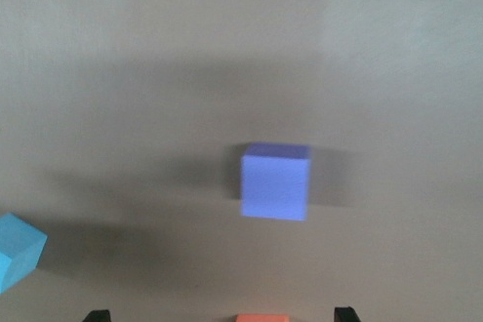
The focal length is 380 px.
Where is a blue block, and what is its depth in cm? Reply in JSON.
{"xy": [275, 169], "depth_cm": 34.1}
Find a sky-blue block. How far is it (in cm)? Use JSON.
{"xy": [4, 249], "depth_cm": 44.2}
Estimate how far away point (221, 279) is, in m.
0.465
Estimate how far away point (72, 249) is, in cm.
49.2
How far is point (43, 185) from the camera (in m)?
0.468
